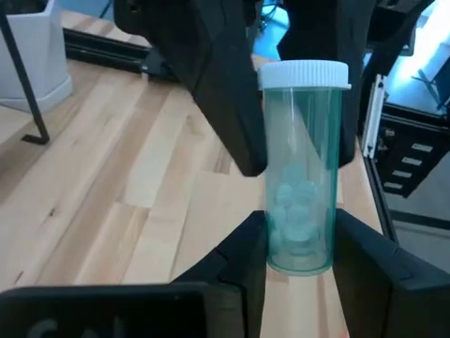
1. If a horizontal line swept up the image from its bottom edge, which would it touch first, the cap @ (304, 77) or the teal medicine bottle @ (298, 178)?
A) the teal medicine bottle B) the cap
A
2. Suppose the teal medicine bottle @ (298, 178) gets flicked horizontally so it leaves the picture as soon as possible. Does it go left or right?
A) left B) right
B
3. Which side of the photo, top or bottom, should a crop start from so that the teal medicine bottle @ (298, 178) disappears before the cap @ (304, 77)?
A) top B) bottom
B
